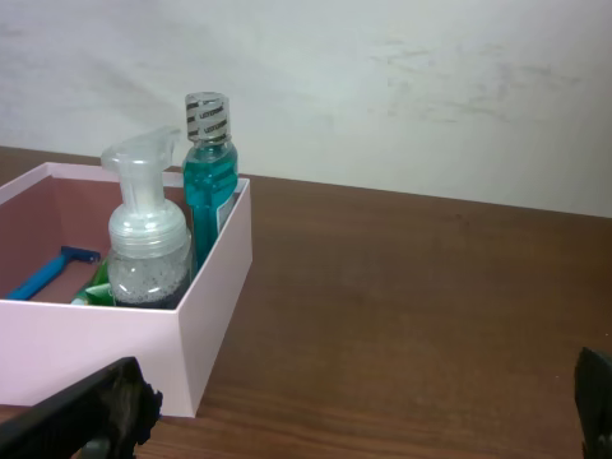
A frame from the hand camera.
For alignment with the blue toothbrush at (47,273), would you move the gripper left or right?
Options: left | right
left
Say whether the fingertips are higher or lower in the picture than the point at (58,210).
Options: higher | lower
lower
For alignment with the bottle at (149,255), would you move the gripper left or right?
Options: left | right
left
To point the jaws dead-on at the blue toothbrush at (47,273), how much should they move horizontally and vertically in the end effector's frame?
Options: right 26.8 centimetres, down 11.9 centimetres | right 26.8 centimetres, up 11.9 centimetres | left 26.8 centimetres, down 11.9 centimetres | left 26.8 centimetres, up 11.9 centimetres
left 26.8 centimetres, down 11.9 centimetres
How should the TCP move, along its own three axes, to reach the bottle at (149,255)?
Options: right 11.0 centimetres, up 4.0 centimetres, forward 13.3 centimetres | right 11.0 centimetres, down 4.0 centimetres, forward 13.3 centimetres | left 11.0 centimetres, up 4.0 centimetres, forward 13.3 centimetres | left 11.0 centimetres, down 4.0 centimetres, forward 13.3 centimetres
left 11.0 centimetres, down 4.0 centimetres, forward 13.3 centimetres
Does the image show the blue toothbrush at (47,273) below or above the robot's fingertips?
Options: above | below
above
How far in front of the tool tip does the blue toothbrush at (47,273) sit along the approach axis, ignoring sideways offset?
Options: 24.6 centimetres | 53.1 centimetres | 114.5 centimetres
24.6 centimetres
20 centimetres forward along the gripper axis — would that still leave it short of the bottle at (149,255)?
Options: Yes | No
No
